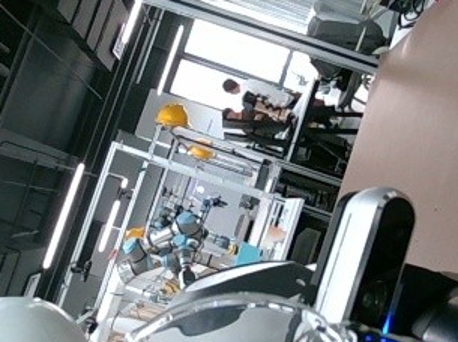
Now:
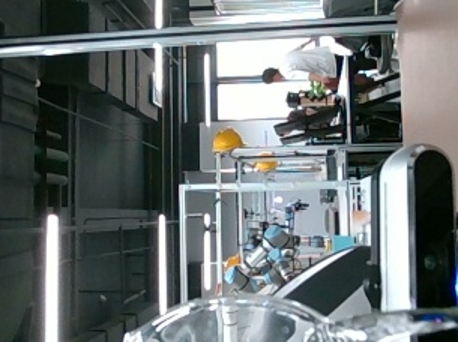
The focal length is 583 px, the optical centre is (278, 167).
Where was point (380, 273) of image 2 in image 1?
[317, 295]
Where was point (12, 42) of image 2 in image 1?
out of view
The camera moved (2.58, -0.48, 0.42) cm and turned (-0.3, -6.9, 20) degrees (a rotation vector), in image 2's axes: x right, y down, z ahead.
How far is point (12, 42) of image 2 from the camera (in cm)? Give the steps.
Same point in image 1: out of view, so can't triangulate
Depth ≈ 157.7 cm
